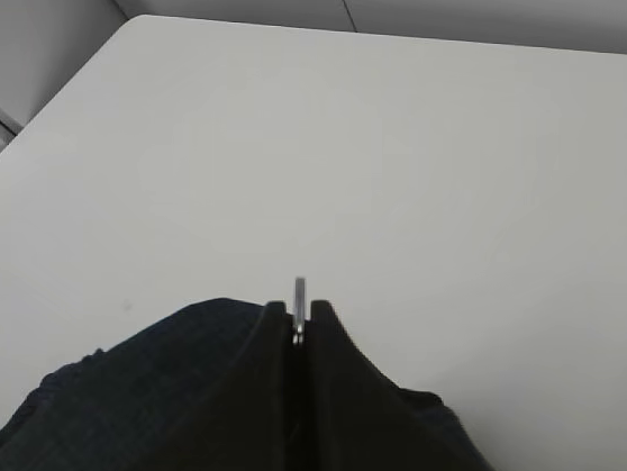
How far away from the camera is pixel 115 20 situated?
0.793 meters

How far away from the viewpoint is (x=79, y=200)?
55.1 centimetres

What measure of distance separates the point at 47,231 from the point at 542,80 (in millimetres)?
460

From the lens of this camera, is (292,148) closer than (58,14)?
Yes

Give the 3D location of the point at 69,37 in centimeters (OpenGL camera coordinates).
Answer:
(-32.9, 26.7, -73.7)

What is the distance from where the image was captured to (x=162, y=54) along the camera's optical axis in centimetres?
65.5

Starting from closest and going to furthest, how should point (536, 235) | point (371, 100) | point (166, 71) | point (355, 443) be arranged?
1. point (355, 443)
2. point (536, 235)
3. point (371, 100)
4. point (166, 71)

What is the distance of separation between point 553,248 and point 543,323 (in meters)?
0.046

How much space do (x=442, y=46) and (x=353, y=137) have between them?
0.108 meters

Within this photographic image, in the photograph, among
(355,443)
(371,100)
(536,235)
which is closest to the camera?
(355,443)

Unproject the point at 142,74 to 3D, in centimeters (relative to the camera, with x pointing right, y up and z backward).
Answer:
(-20.3, 19.1, -64.9)

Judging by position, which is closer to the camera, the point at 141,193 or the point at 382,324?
the point at 382,324

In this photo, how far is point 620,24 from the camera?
0.390 m

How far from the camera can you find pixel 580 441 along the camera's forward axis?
0.258 metres

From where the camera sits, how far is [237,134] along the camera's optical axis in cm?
50.6

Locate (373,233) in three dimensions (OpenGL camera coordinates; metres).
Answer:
(0.041, 0.002, -0.377)

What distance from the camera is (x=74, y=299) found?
1.526 ft

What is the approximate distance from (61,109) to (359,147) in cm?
44.3

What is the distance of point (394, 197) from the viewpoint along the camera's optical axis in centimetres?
38.7

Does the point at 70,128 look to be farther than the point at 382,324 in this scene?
Yes

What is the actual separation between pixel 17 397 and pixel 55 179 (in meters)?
0.255

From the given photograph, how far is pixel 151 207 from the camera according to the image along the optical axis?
0.497 m

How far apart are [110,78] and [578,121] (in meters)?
0.542
